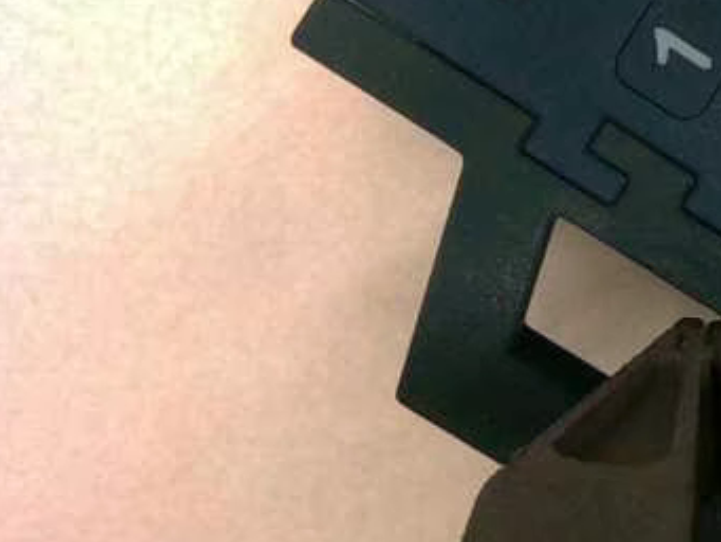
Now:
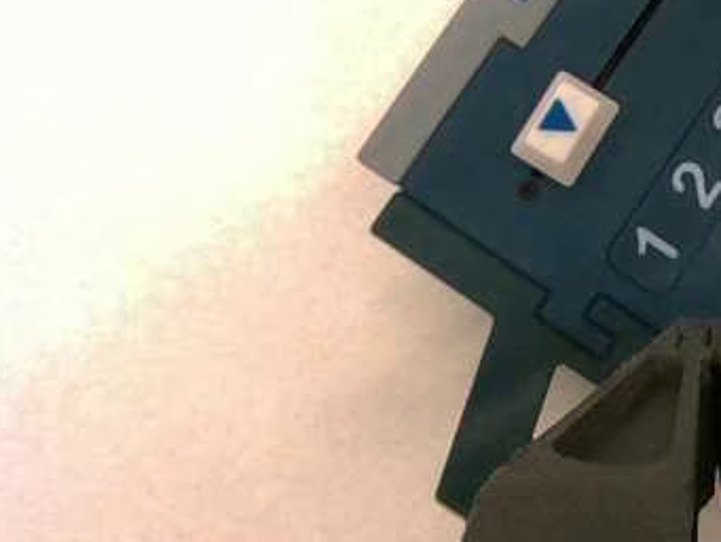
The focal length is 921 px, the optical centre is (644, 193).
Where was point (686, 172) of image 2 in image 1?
out of view
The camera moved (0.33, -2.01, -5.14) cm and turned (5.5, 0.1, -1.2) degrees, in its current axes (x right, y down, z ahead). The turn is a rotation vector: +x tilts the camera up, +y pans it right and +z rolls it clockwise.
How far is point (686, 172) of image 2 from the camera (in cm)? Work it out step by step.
In image 1: out of view, so can't triangulate
Depth: about 20.1 cm
